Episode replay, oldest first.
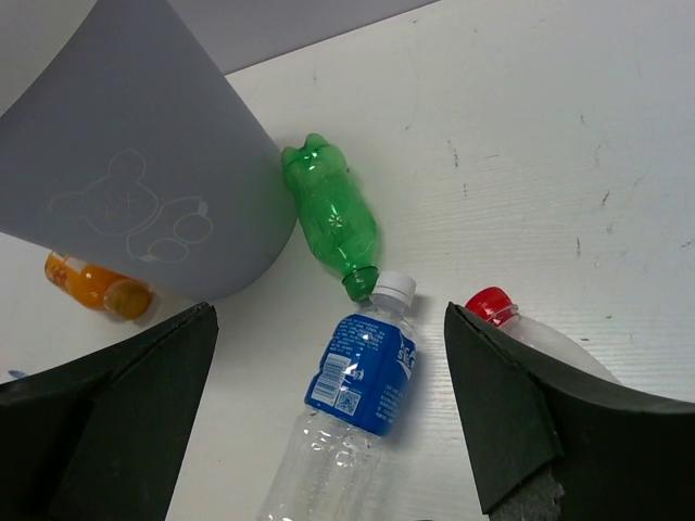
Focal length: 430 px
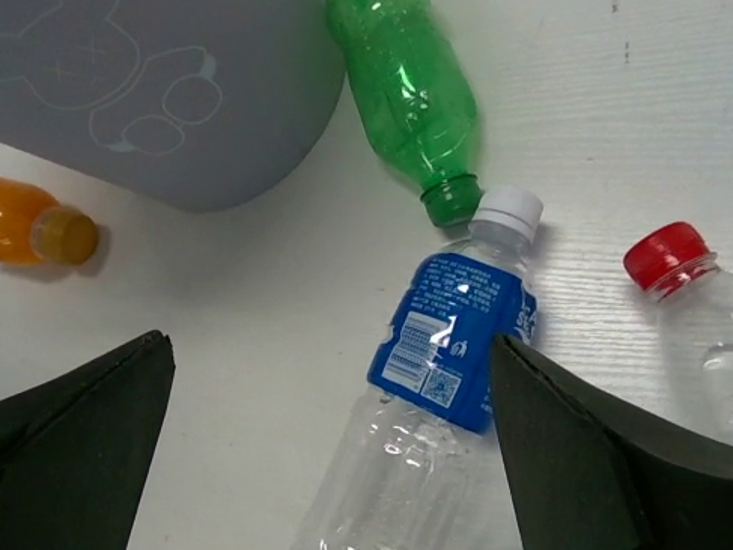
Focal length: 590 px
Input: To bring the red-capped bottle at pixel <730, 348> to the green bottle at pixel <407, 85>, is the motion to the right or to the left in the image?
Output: left
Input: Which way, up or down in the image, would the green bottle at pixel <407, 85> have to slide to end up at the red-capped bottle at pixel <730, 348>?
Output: down
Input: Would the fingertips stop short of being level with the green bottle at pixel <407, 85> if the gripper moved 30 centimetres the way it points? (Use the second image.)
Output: no
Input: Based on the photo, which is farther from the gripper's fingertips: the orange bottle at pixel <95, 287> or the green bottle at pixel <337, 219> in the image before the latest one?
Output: the orange bottle
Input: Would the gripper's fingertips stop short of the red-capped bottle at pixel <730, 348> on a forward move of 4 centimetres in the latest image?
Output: yes
